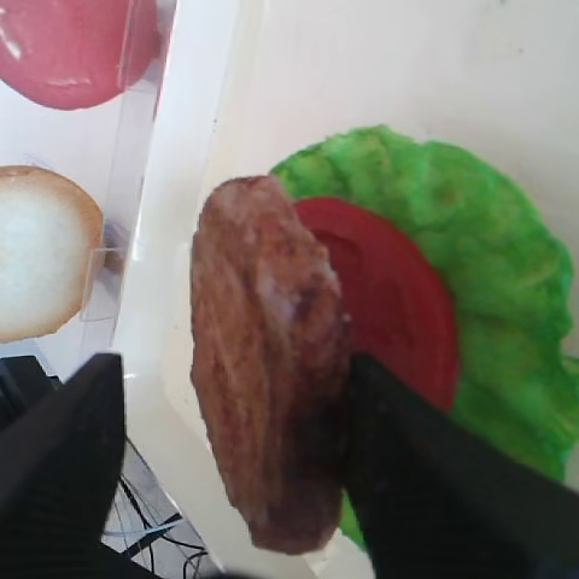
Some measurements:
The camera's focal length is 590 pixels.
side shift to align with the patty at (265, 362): 0.3 inches to the right
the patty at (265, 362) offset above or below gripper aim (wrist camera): 0.4 inches up
